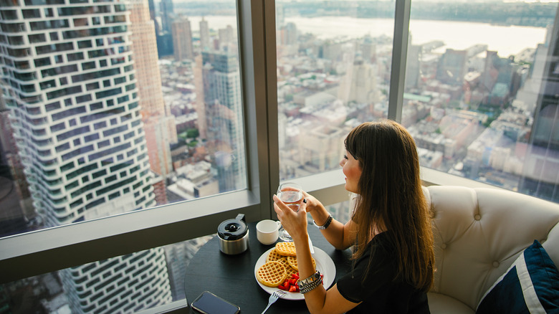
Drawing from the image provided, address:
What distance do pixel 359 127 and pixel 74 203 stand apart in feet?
4.50

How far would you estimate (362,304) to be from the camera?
3.84 ft

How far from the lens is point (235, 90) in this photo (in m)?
1.83

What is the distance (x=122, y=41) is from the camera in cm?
159

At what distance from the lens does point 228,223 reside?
1558 millimetres

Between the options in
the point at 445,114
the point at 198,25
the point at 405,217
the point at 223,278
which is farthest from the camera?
the point at 445,114

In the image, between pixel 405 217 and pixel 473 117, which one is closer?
pixel 405 217

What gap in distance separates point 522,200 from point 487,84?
2.50ft

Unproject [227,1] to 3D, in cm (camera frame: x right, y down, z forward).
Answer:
(-25, -75, 172)

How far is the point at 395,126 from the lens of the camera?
1150 mm

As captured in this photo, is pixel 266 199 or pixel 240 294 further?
pixel 266 199

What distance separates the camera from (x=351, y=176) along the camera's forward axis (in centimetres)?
120

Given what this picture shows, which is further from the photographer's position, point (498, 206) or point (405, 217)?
point (498, 206)

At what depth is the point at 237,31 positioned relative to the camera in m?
1.74

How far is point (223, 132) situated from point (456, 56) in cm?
136

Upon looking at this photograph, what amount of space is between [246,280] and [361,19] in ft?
5.20

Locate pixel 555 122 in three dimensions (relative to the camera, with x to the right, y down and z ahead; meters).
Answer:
(1.34, -0.17, 1.72)

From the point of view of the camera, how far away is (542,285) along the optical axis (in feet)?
3.75

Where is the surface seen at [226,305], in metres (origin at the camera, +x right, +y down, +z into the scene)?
(-0.18, 0.51, 1.23)

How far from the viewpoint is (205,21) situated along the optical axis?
1706 mm

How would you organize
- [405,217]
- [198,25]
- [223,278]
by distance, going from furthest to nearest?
1. [198,25]
2. [223,278]
3. [405,217]

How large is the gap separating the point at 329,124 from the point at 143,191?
113 centimetres

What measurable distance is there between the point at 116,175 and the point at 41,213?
0.37 meters
